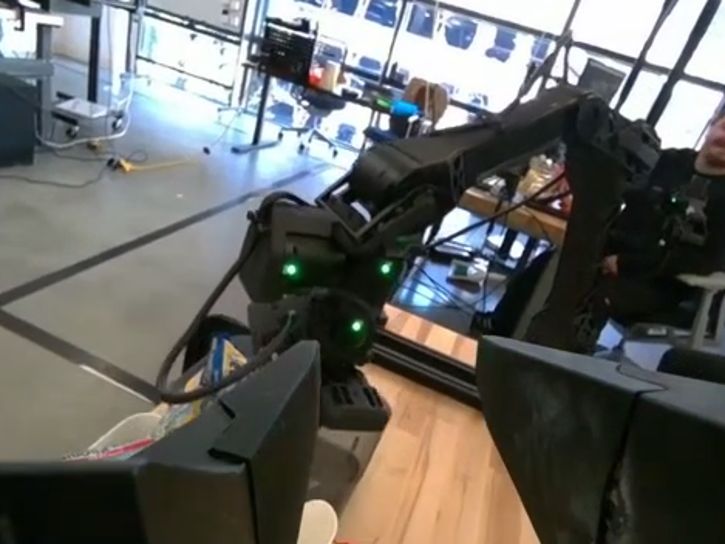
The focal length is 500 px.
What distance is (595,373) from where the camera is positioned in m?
0.07

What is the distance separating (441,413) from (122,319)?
1.63 metres

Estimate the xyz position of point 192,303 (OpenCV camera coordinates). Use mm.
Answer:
(-743, 138, 2165)

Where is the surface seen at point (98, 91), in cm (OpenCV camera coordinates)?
(-193.5, -131.7, 359.8)

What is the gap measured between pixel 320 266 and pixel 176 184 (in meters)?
3.27

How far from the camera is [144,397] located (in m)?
1.58

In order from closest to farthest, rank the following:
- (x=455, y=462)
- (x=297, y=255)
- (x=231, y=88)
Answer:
1. (x=297, y=255)
2. (x=455, y=462)
3. (x=231, y=88)

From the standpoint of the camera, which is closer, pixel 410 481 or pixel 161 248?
pixel 410 481

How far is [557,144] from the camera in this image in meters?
0.46

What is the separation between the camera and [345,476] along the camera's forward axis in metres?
0.52

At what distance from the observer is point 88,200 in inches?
107.77

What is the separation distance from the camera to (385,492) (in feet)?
1.74

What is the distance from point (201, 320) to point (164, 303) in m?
1.59

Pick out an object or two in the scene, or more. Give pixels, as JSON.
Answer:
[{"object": "person", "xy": [710, 176]}]

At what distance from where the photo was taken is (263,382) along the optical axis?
80 mm

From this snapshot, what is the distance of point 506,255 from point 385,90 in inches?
68.00

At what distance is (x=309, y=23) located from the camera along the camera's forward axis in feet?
12.74

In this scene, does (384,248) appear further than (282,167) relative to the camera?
No
